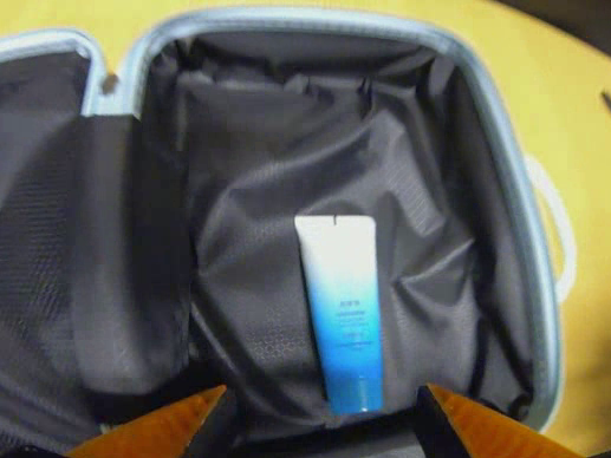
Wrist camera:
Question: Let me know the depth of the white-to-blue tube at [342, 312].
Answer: 198mm

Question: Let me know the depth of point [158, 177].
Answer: 174mm

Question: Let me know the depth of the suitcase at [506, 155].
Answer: 188mm

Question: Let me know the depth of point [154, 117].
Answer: 177mm

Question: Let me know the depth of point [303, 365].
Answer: 200mm

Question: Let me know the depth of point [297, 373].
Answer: 198mm

